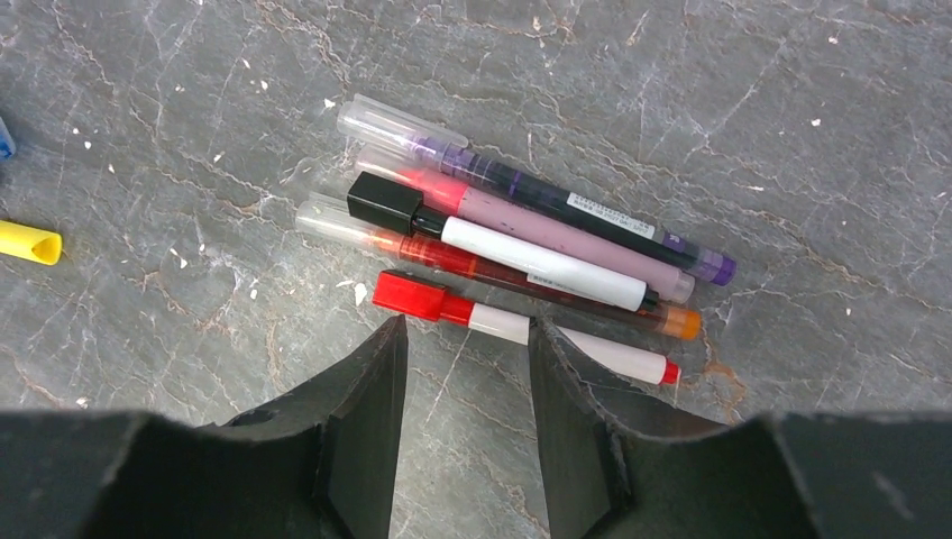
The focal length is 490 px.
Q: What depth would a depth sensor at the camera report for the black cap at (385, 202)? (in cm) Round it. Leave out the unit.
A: 16
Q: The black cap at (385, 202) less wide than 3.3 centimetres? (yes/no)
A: yes
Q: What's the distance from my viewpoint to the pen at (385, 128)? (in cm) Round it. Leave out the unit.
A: 17
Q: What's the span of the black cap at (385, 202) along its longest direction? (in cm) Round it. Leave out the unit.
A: 2
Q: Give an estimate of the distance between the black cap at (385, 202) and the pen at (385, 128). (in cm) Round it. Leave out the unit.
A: 3
